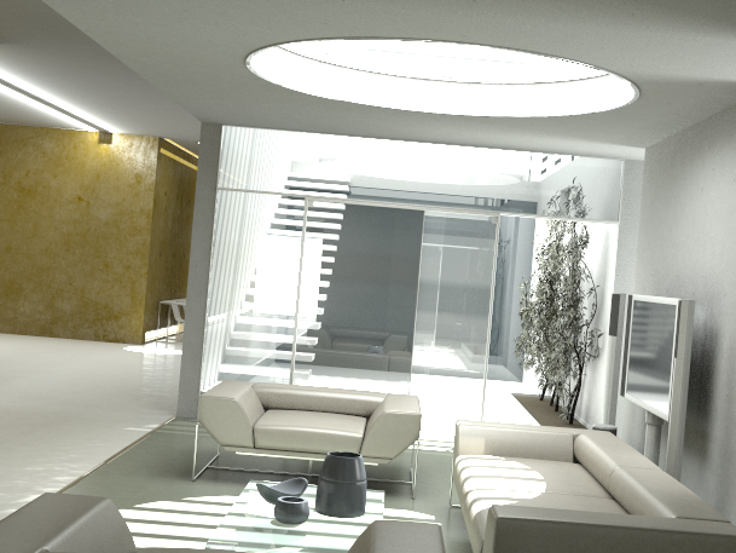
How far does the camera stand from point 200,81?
7.57 m

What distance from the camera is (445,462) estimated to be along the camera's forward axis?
8568mm

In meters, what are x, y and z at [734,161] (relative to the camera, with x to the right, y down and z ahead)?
(2.24, -0.70, 6.47)

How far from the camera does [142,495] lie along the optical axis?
21.7 ft

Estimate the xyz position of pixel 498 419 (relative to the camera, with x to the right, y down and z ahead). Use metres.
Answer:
(1.41, 1.53, 11.49)

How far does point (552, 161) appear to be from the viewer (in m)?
9.79

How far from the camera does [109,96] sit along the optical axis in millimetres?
13023

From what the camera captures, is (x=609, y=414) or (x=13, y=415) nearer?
(x=609, y=414)

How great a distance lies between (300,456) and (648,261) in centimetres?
330

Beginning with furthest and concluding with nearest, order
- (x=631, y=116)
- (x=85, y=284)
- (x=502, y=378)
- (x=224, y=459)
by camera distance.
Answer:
1. (x=85, y=284)
2. (x=502, y=378)
3. (x=224, y=459)
4. (x=631, y=116)

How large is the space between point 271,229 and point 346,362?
1397 mm

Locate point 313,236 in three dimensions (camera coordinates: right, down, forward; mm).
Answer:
(-494, -365, 9817)

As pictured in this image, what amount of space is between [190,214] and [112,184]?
10.3 feet

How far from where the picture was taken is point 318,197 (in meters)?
9.79

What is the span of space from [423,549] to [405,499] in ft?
11.7

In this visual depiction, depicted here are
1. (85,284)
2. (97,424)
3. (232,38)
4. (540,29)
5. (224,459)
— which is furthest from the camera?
(85,284)

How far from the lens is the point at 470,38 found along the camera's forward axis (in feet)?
17.8

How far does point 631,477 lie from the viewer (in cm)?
522

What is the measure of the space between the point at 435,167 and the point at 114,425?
11.9 feet

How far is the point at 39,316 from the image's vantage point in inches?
674

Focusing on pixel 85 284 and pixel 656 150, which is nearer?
pixel 656 150

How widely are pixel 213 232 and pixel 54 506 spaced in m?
6.21

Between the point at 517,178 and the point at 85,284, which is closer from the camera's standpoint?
the point at 517,178
